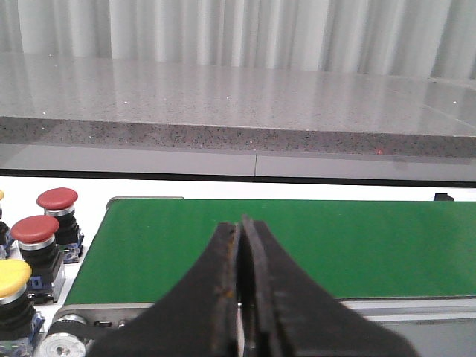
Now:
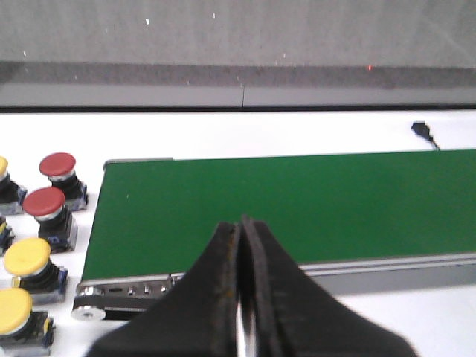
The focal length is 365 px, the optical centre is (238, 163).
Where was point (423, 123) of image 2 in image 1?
[445, 193]
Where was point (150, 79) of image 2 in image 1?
[163, 142]
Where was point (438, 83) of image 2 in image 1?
[453, 154]
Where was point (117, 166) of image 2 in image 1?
[123, 203]
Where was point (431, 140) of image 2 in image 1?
hidden
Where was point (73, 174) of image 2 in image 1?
[72, 212]
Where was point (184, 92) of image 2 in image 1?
[196, 157]
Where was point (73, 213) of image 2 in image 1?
[63, 262]
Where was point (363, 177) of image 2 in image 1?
[395, 220]
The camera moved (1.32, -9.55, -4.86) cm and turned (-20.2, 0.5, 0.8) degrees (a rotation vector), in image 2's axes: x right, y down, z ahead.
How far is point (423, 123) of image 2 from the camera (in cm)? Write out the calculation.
In image 1: (445, 193)
Lens distortion: small
With the camera's turn undone = (445, 193) rotated by (20.2, -0.5, -0.8) degrees = (448, 59)
Shift in y = 59 − 123 = -64 px
Pixels from centre = 59 − 163 = -104 px
Depth = (focal length × move down − pixels from centre × move ahead) ÷ shift = (365 × (-9.55) − (-104) × (-4.86)) ÷ (-64) = (-3485.75 − 505.44) ÷ (-64) = -3991.19 ÷ (-64) = 62.4 cm
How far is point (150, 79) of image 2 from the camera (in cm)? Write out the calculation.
In image 1: (163, 142)
Lens distortion: small
With the camera's turn undone = (163, 142) rotated by (20.2, -0.5, -0.8) degrees = (152, 5)
Shift in y = 5 − 79 = -74 px
Pixels from centre = 5 − 163 = -158 px
Depth = (focal length × move down − pixels from centre × move ahead) ÷ shift = (365 × (-9.55) − (-158) × (-4.86)) ÷ (-74) = (-3485.75 − 767.88) ÷ (-74) = -4253.63 ÷ (-74) = 57.5 cm
